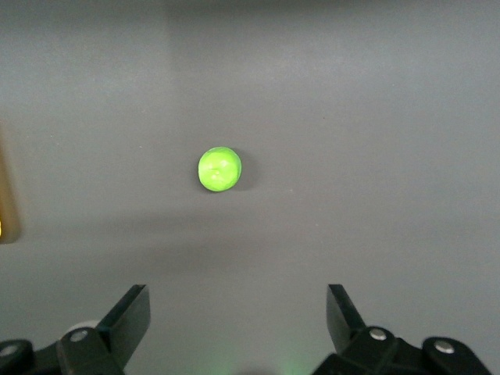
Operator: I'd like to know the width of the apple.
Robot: ~75 millimeters
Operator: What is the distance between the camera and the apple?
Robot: ~500 millimeters
